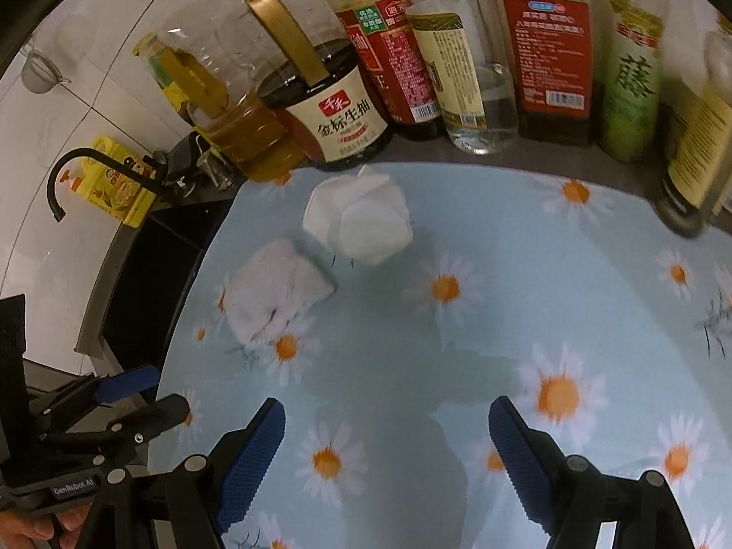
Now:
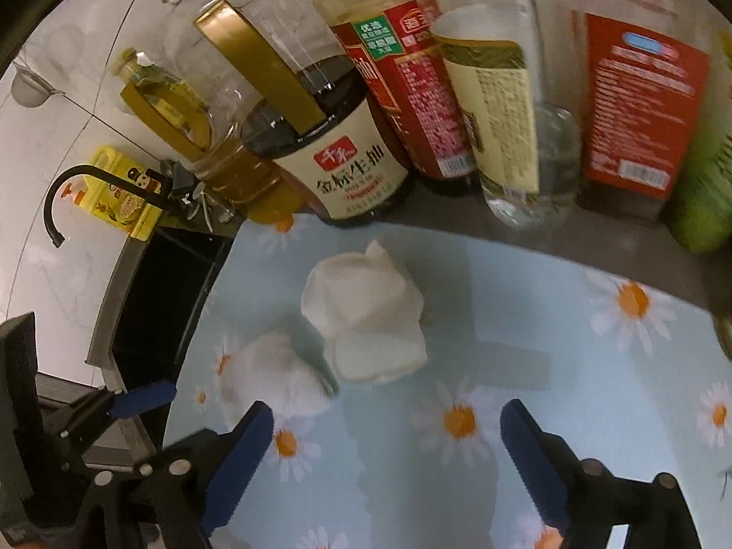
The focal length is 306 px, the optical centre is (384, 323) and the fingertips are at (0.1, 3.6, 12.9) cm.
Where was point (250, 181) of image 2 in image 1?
[255, 140]
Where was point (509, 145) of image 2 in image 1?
[459, 80]
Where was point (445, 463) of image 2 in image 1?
[437, 326]
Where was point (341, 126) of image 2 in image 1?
[340, 83]
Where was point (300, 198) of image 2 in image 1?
[298, 154]
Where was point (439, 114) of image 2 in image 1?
[411, 71]
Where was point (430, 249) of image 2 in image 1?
[409, 175]
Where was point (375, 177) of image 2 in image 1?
[363, 124]
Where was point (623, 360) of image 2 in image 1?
[576, 232]
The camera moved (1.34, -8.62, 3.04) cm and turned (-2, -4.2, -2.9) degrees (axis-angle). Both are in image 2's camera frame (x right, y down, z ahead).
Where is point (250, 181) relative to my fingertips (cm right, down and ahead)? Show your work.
Match in image 1: (255, 140)
Lens distortion: too large to triangulate
Estimated depth ≈ 24.2 cm
Right of the camera ≈ -12.5 cm
Down from the camera ≈ -13.2 cm
Offset = (right, down, depth) - fingertips = (-12.5, -13.2, 24.2) - (0.1, 3.6, 12.9) = (-12.6, -16.8, 11.3) cm
Between the fingers? no
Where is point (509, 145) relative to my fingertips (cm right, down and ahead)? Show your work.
Match in image 1: (459, 80)
Lens distortion: too large to triangulate
Estimated depth ≈ 11.6 cm
Right of the camera ≈ 5.8 cm
Down from the camera ≈ -8.3 cm
Offset = (right, down, depth) - fingertips = (5.8, -8.3, 11.6) - (0.1, 3.6, 12.9) = (5.7, -11.9, -1.3) cm
Between the fingers? no
